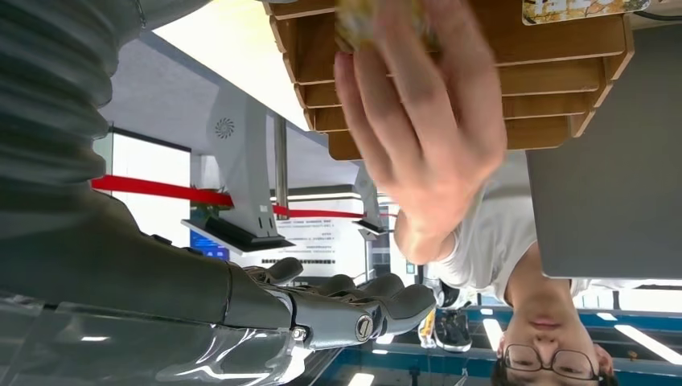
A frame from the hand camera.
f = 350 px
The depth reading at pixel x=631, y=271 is 280 mm.
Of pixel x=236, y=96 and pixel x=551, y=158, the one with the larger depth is pixel x=236, y=96.
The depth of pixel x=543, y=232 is 305 mm.
